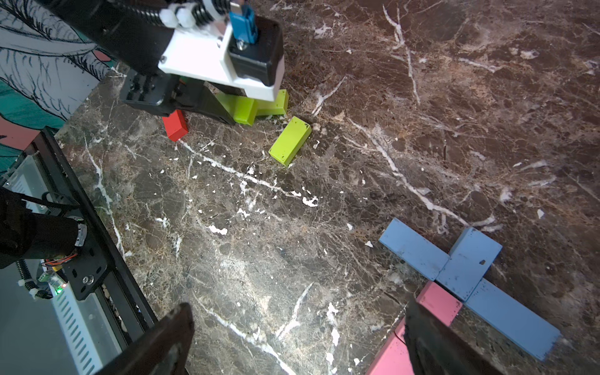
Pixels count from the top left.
[INFO] left/right shift for the lime green block @ column 297, row 132: Left 0.002 meters.
[INFO] jaw tip to the pink block @ column 392, row 361 distance: 0.166 meters.
[INFO] sideways offset of the red block @ column 176, row 125 from fingertips: Left 0.205 meters.
